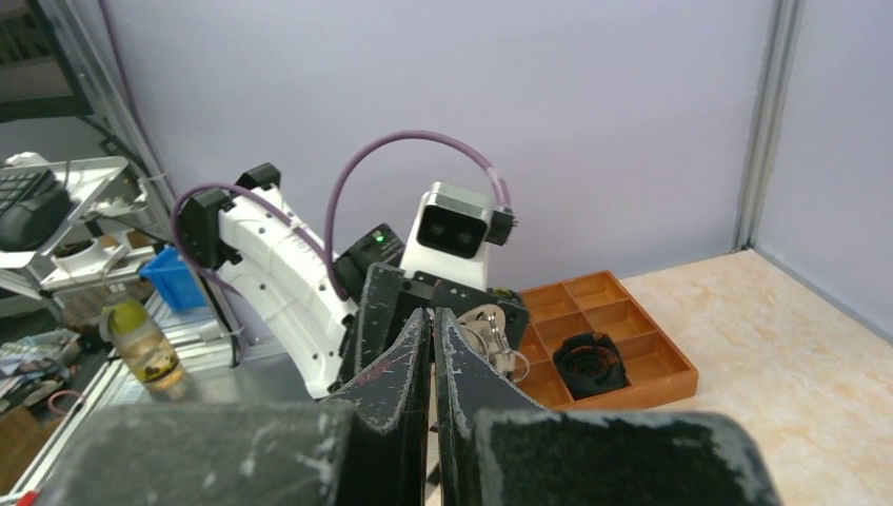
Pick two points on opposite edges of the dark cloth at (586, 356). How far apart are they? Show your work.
Physical span ≈ 8.3 cm
Edge pixels: (579, 335), (598, 393)
Span in pixels = √((598 − 579)² + (393 − 335)²) = 61 px
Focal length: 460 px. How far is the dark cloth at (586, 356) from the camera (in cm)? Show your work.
Distance = focal length × physical span / span in pixels = 460 × 8.3 / 61 = 62.6 cm
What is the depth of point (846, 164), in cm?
68.4
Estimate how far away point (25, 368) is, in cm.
204.9
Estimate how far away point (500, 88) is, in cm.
71.9
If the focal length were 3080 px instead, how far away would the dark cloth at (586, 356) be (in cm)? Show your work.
Distance = focal length × physical span / span in pixels = 3080 × 8.3 / 61 = 419.1 cm
